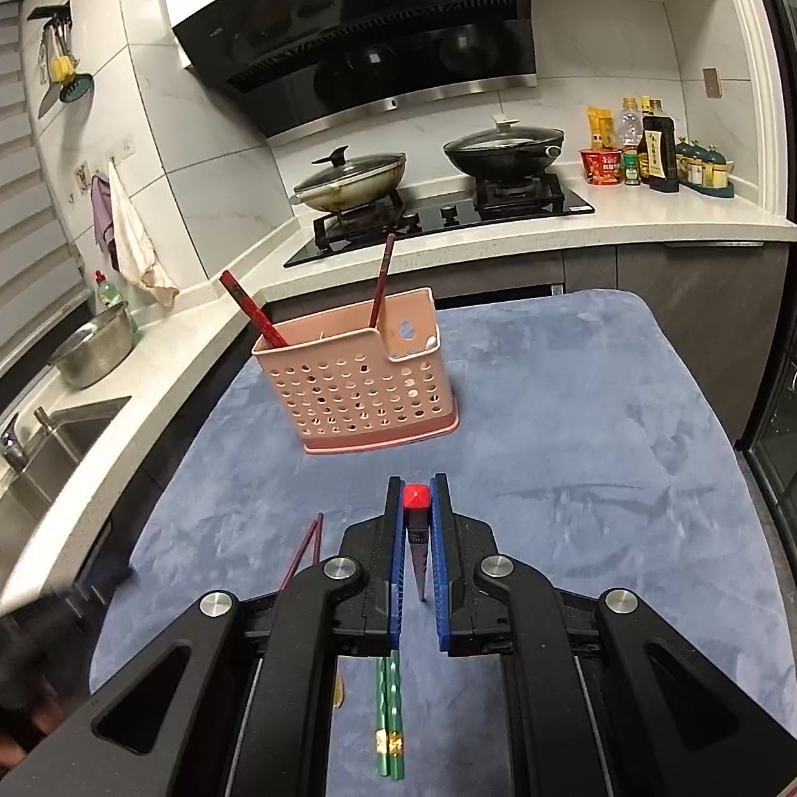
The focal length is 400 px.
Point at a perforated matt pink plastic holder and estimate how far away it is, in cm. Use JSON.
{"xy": [362, 384], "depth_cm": 39.4}
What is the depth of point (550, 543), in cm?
30.7
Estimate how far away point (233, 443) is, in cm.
51.8
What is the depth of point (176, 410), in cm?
58.7
